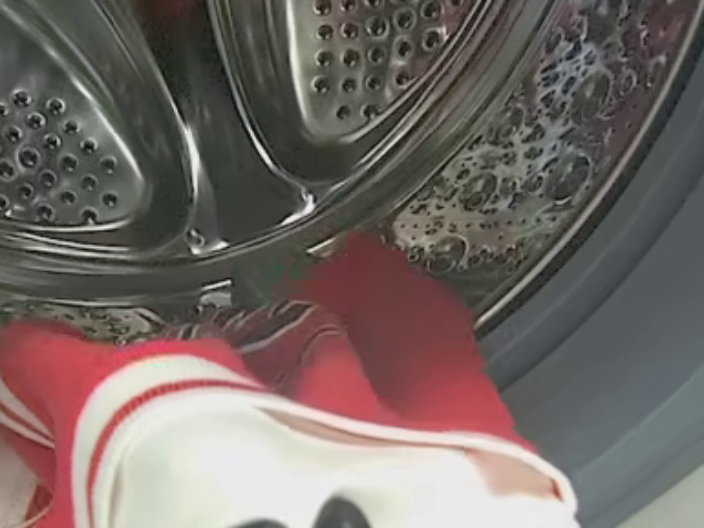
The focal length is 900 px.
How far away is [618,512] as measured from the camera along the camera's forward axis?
221 mm

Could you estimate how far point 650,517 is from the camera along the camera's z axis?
0.729ft

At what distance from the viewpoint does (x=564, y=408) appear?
0.213 m

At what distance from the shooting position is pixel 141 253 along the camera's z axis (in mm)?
519

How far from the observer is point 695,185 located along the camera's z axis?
183 mm

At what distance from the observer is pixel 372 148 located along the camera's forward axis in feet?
1.719
